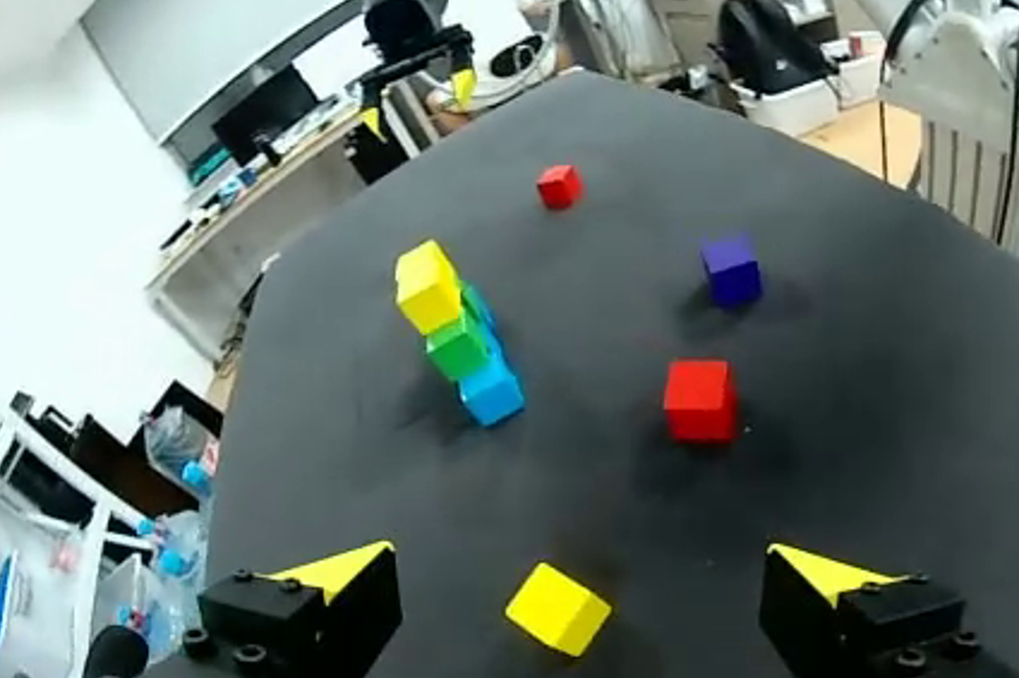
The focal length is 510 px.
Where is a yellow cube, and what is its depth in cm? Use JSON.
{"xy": [557, 609], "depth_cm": 20.3}
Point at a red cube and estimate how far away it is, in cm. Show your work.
Position in the image: (701, 386)
Edges: (700, 362), (700, 442)
Size in the image = 442 - 362 = 80 px
True size ≈ 4.1 cm
Depth = focal length × true size / size in the image = 510 × 4.1 / 80 = 26.1 cm
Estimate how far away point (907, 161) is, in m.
1.431
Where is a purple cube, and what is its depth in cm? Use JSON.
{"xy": [732, 267], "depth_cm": 29.4}
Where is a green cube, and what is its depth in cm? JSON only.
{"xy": [461, 346], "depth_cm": 30.7}
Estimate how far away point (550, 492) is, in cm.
27.8
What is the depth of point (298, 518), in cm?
34.3
